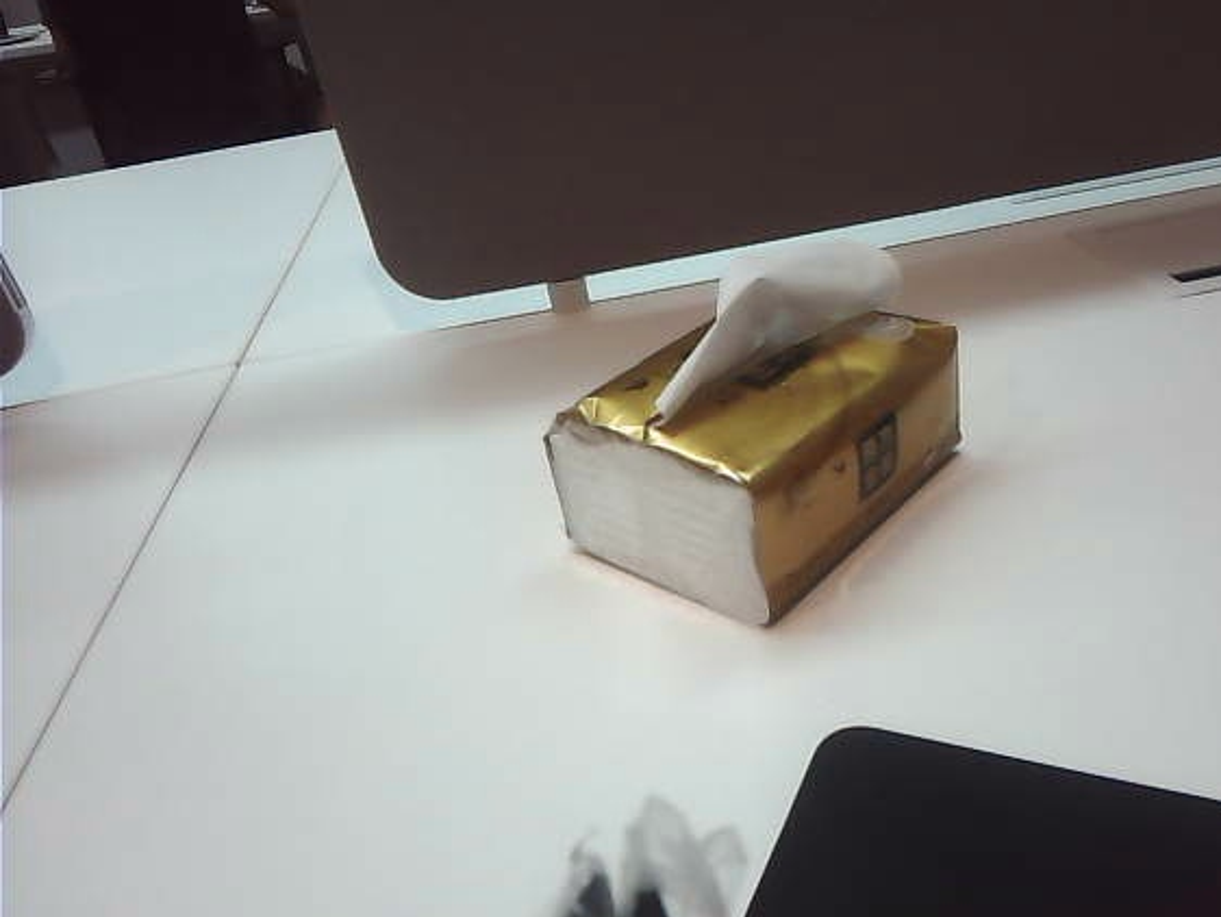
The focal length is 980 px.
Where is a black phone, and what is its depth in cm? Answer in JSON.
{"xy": [952, 896], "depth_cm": 23.0}
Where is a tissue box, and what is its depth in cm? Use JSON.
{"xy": [731, 505], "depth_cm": 31.1}
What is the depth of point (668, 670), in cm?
32.3
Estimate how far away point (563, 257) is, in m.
0.578
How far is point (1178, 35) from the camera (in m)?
0.574
